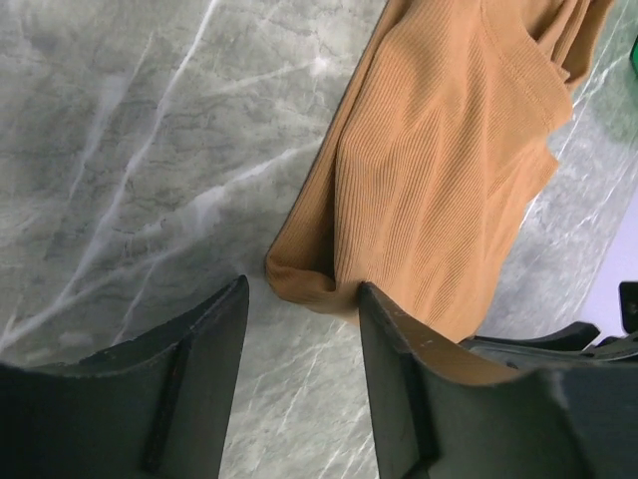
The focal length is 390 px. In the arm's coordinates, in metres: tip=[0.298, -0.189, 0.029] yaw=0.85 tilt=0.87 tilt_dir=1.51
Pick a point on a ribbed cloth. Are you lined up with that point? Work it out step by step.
Ribbed cloth: pixel (433, 162)
Going straight down, the gripper lands at: (293, 283)
Error right in the picture ~ 0.072 m
Error up in the picture ~ 0.041 m
Picture right, in the arm's axes = (cos(yaw), sin(yaw)) = (cos(0.85), sin(0.85)) = (0.660, 0.751)
Picture up, in the arm's axes = (-sin(yaw), cos(yaw)) = (-0.751, 0.660)
Move = error right * picture right + error up * picture up = 0.072 * (0.660, 0.751) + 0.041 * (-0.751, 0.660) = (0.017, 0.081) m
New position = tip + move = (0.298, -0.189) + (0.017, 0.081) = (0.315, -0.108) m
Length of the move = sqrt(0.017**2 + 0.081**2) = 0.083 m
Lined up (within 0.02 m)? 0.083 >= 0.02, so no
